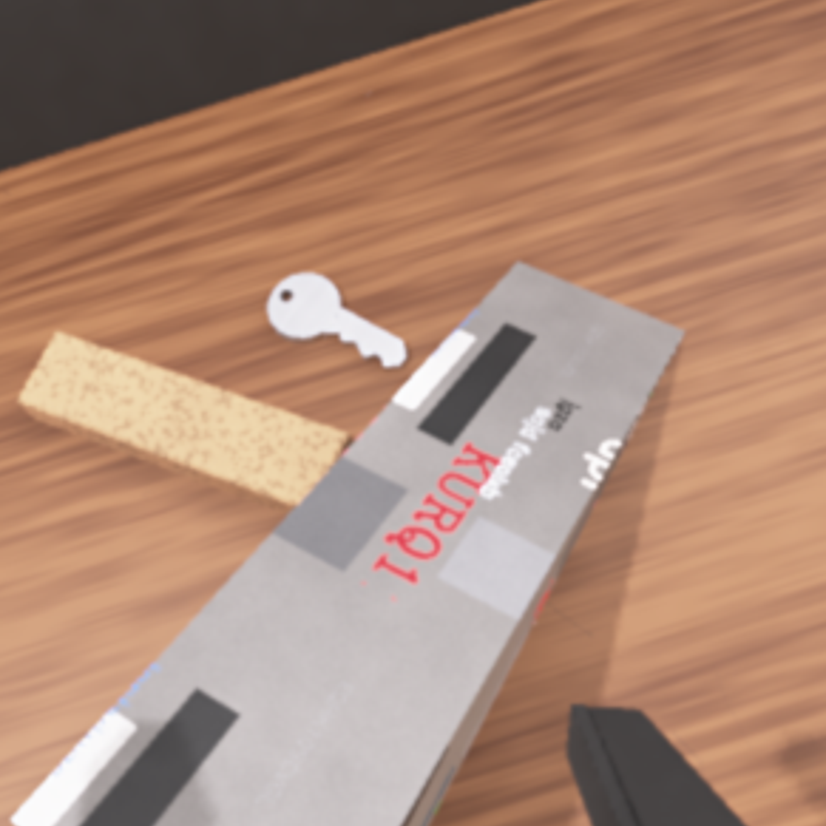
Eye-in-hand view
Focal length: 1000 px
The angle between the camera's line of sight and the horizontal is 66 deg.
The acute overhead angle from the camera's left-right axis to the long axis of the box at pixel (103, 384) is 22 deg.
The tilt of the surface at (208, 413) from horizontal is 0 deg.
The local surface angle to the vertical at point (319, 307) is 89 deg.
